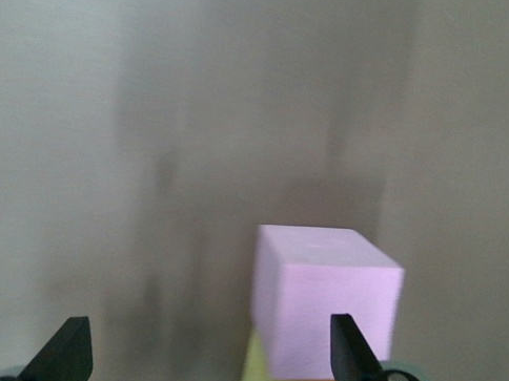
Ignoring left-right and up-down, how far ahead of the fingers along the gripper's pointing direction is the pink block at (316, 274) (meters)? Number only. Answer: 0.025
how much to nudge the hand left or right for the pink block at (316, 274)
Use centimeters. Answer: right by 4.7
